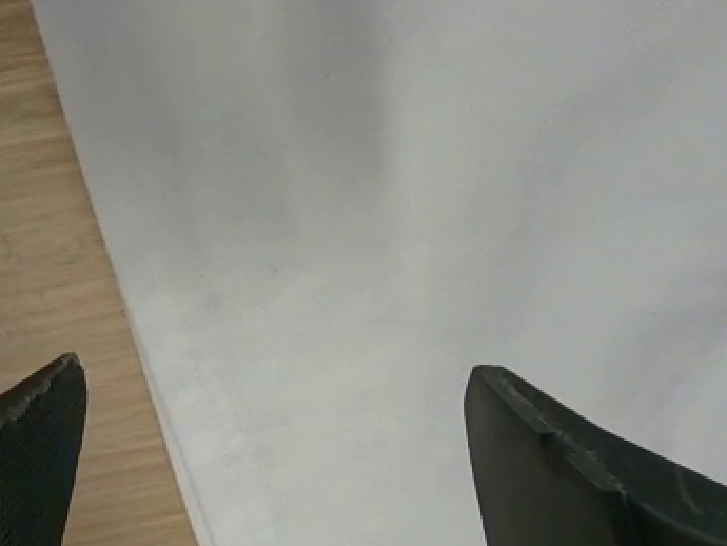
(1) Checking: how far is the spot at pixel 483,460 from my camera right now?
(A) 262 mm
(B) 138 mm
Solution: (B) 138 mm
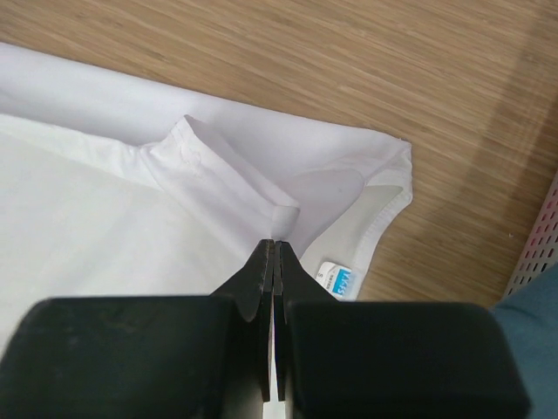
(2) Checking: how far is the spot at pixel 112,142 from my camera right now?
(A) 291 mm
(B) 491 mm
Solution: (A) 291 mm
